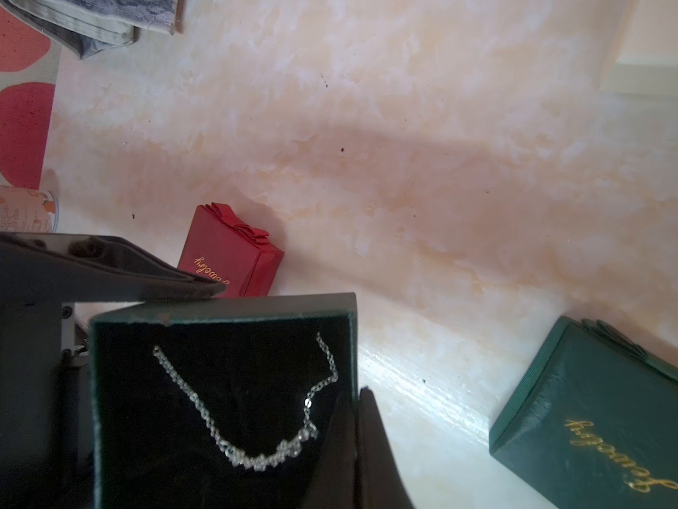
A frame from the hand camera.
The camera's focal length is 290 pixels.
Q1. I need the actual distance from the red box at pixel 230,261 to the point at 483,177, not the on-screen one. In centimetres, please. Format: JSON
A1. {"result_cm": 20}

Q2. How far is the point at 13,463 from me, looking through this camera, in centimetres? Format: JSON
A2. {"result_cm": 11}

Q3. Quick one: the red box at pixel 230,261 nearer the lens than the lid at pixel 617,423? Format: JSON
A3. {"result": false}

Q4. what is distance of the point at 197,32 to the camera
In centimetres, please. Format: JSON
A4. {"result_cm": 31}

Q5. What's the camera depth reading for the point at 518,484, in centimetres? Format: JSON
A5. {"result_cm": 17}

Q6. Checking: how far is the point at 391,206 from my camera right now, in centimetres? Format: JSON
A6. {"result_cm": 21}

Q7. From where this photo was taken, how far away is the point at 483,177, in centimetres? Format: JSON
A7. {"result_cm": 18}

